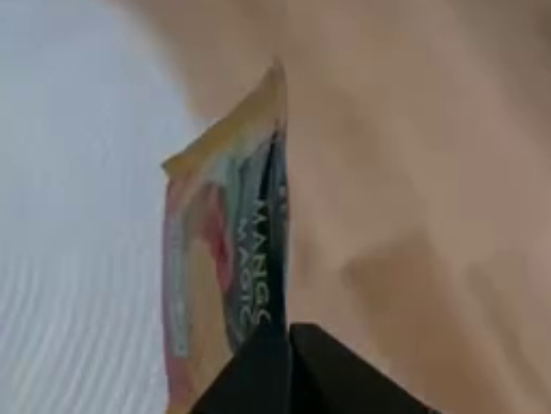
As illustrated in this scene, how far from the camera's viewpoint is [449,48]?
31.2cm

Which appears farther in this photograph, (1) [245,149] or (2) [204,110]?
(2) [204,110]

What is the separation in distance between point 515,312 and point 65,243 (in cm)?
17.6

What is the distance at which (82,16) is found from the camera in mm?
315

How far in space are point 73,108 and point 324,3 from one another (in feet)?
0.402

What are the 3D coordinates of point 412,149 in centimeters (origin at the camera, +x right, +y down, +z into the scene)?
(5.6, -2.4, 29.2)

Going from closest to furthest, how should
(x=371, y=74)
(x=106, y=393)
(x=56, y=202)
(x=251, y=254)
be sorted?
(x=251, y=254) → (x=106, y=393) → (x=56, y=202) → (x=371, y=74)

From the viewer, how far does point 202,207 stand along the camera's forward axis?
0.140 meters

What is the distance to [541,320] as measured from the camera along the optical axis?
0.868 feet

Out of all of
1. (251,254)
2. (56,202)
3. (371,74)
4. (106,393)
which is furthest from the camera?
(371,74)

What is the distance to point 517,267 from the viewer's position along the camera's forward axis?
27.3 cm

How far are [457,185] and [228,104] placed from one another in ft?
0.332

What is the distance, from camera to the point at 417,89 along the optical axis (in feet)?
0.996

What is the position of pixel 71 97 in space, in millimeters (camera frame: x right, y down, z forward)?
(-89, -47, 298)

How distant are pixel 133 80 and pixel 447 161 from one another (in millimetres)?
138

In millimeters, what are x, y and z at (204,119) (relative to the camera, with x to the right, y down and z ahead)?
(-30, -37, 295)

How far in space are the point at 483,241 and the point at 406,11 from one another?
11.2 centimetres

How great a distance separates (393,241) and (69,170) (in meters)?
0.135

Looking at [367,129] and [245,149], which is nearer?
[245,149]

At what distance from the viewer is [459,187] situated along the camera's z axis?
0.937ft

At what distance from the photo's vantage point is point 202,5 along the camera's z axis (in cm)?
31.9

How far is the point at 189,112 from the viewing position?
29.6 centimetres

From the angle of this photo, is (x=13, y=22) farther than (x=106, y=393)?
Yes
